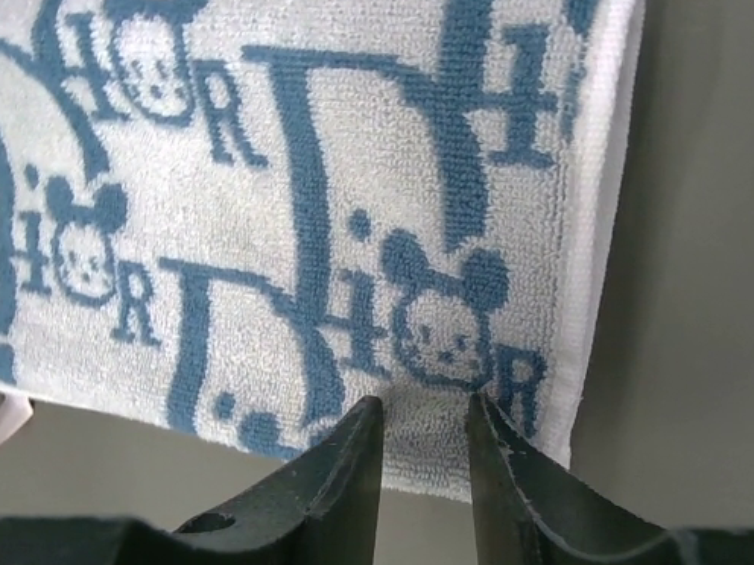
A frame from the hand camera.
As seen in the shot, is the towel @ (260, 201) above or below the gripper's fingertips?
above
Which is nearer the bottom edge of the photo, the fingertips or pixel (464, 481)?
pixel (464, 481)
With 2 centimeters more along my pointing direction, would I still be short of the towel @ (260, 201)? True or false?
true
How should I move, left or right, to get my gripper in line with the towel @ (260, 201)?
left
